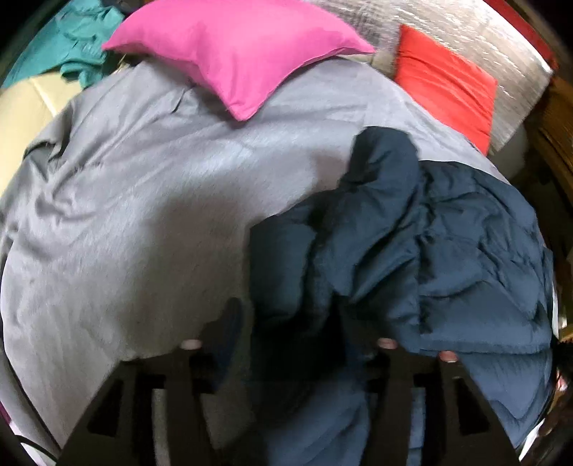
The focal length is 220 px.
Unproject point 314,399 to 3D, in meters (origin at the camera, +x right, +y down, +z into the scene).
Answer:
(0.013, 0.071, 0.083)

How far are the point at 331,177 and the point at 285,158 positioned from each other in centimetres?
5.3

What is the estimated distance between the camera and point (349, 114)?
294 mm

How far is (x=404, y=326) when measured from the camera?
9.9 centimetres

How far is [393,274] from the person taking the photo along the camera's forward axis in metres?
0.118

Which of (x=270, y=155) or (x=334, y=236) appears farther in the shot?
(x=270, y=155)

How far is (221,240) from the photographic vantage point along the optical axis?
0.547 feet

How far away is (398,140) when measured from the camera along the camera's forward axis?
138 mm

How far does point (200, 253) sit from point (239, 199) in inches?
2.41

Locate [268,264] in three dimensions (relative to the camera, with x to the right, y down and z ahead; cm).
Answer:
(-0.9, 1.1, 12.4)

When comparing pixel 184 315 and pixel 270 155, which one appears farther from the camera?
pixel 270 155

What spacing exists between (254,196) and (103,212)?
0.156 m

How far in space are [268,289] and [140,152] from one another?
0.238 metres

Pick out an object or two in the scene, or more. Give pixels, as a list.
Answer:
- silvery cover [465, 32]

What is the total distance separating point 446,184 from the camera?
5.85 inches

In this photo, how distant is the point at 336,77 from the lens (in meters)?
0.297

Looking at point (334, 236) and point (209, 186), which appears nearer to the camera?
point (334, 236)

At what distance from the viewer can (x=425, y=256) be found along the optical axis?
0.129m
